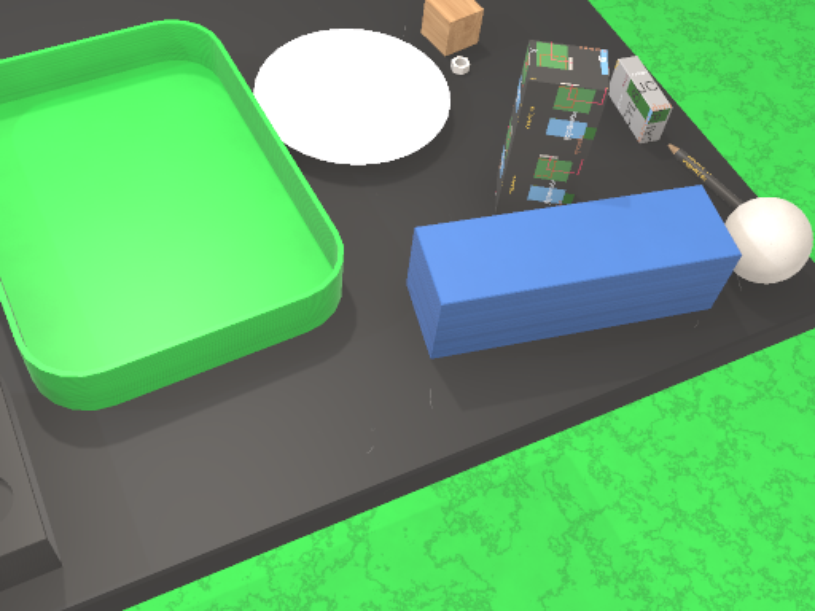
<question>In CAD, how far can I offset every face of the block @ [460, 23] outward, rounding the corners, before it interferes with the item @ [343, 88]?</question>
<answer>0.024 m</answer>
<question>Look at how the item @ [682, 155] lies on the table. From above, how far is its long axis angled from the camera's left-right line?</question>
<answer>54°</answer>
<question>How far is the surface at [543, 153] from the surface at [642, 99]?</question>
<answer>0.132 m</answer>
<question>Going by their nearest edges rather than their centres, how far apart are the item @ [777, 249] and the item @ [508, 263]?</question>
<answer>0.015 m</answer>
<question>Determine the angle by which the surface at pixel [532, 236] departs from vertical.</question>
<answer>90°</answer>
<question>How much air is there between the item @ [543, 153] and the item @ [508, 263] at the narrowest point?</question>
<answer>0.029 m</answer>
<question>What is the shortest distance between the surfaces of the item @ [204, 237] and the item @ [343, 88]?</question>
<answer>0.005 m</answer>
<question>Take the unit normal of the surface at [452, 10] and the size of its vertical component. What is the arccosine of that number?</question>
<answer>1°</answer>
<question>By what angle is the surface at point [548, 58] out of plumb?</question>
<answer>90°</answer>
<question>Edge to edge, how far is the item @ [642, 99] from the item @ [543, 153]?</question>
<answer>0.076 m</answer>
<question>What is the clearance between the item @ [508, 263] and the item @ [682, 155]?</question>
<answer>0.057 m</answer>
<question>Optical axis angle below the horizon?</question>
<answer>54°</answer>
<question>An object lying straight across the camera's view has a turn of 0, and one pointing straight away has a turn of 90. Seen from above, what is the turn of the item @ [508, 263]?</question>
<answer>15°</answer>
